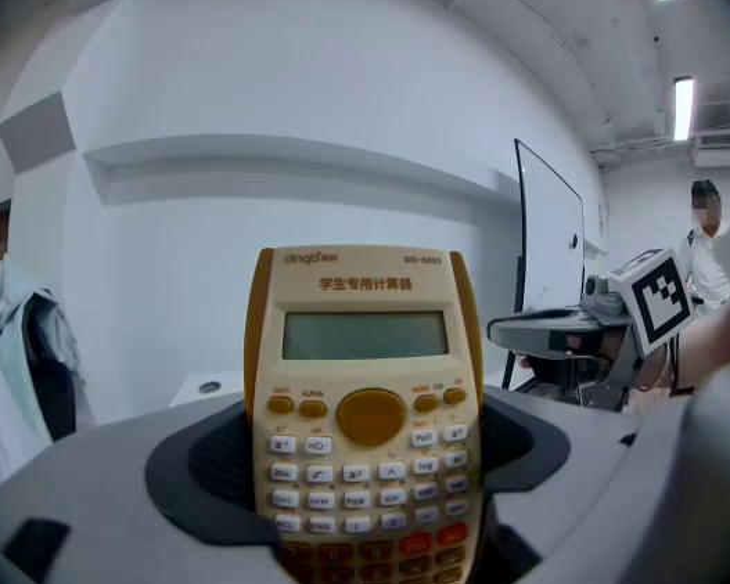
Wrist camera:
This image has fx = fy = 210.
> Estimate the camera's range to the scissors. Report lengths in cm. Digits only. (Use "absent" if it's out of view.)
absent
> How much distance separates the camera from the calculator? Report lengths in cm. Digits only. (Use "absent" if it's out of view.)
5.9
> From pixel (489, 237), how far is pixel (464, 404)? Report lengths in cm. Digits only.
132.5
